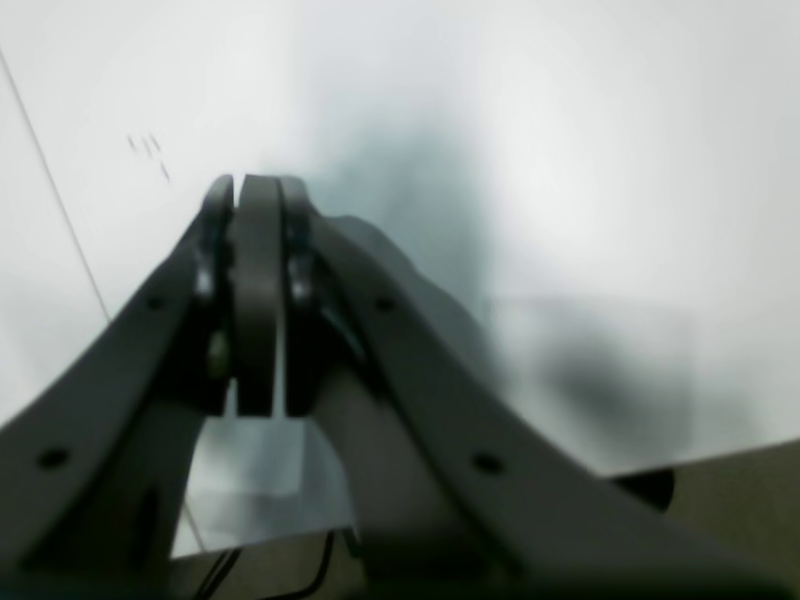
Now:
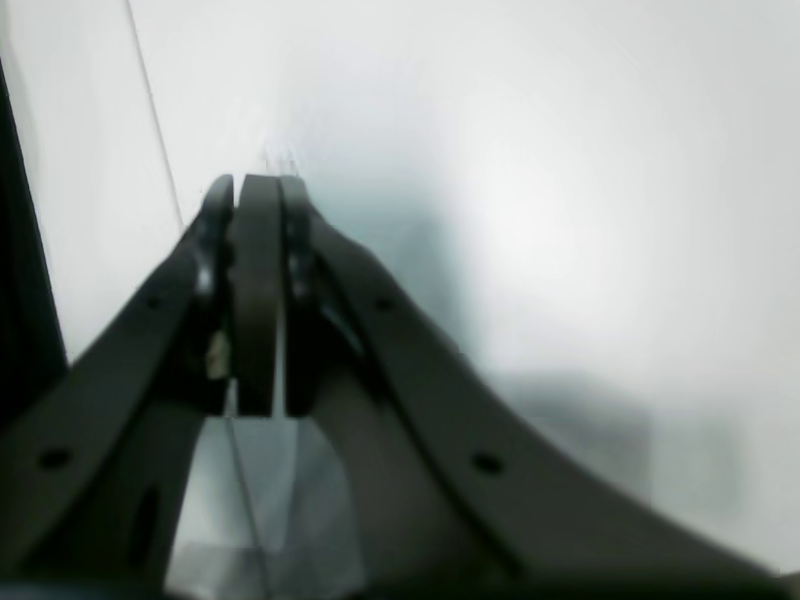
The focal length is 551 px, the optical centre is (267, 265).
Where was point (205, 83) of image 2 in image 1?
[58, 80]
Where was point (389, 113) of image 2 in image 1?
[230, 87]
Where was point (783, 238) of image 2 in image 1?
[602, 160]
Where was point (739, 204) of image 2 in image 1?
[558, 133]
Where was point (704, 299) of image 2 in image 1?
[538, 229]
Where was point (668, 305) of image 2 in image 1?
[507, 239]
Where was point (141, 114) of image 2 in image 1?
[6, 118]
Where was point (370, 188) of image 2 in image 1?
[225, 162]
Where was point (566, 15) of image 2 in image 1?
out of view
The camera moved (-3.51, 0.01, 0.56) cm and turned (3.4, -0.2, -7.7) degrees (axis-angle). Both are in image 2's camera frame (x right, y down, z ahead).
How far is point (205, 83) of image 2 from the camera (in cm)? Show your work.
Same point in image 1: (58, 80)
Lens distortion: small
Corrected for the turn = (58, 80) rotated by (-3.4, 0.2, 7.7) degrees = (88, 90)
Shift in x = 88 - 205 = -117 px
Pixels from centre = 88 - 267 = -179 px
Depth = (focal length * move right - pixels from centre * move ahead) / shift = (551 * (-3.51) - (-179) * 0.56) / (-117) = (-1934.01 - (-100.24)) / (-117) = -1833.77 / (-117) = 15.7 cm
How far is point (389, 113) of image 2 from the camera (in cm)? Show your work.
Same point in image 1: (230, 87)
Lens distortion: small
Corrected for the turn = (230, 87) rotated by (-3.4, 0.2, 7.7) degrees = (254, 119)
Shift in x = 254 - 389 = -135 px
Pixels from centre = 254 - 267 = -13 px
Depth = (focal length * move right - pixels from centre * move ahead) / shift = (551 * (-3.51) - (-13) * 0.56) / (-135) = (-1934.01 - (-7.28)) / (-135) = -1926.73 / (-135) = 14.3 cm
